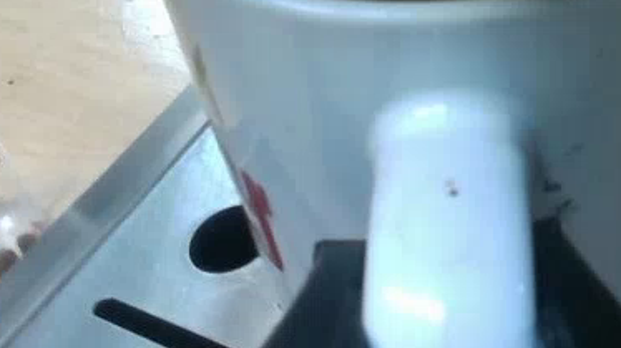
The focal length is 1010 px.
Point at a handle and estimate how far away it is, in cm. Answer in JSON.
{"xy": [450, 322], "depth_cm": 9.1}
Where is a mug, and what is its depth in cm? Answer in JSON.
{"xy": [457, 37], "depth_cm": 10.7}
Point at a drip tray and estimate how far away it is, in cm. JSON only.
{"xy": [103, 347], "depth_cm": 20.0}
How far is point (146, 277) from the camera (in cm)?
21.3
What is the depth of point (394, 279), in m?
0.094
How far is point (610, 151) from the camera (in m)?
0.124
